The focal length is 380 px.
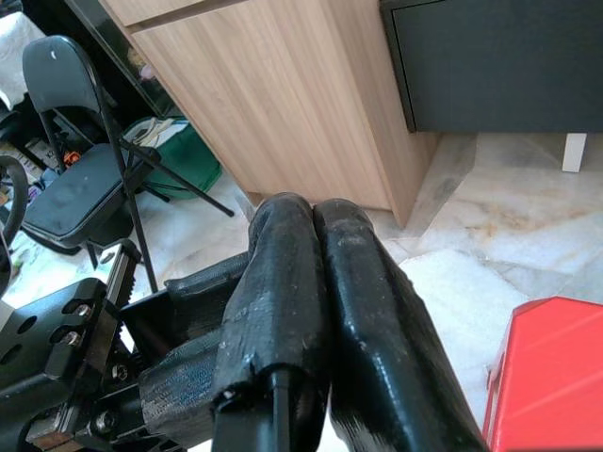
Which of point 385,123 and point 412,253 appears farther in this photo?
point 412,253

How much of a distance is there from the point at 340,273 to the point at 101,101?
44.64 inches

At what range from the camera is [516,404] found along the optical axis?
1.196 feet

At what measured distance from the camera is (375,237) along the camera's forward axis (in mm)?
77

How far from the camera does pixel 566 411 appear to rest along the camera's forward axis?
34.8 centimetres

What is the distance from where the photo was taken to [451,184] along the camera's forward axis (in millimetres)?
1120

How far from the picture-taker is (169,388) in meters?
0.095

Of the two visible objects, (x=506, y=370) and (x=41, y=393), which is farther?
(x=506, y=370)

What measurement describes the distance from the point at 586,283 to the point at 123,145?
3.999 feet

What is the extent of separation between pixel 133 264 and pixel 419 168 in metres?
1.049

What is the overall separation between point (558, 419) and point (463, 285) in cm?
60.0

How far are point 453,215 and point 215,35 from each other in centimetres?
76.0

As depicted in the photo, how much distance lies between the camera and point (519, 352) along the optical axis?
1.285ft

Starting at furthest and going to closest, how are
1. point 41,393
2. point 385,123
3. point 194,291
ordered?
point 385,123, point 194,291, point 41,393

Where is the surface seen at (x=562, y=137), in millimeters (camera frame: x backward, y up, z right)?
(-1068, 237, 745)

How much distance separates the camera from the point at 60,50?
3.329 feet

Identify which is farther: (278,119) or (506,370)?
(278,119)

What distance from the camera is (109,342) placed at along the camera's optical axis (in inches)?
4.94

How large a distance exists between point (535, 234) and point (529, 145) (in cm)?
31.4

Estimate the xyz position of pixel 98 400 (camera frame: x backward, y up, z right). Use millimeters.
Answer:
(-108, -51, -57)

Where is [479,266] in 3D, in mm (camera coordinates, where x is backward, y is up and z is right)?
(-935, -114, 445)

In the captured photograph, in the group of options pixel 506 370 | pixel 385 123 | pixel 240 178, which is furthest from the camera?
pixel 240 178

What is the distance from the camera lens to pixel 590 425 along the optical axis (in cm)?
33.7
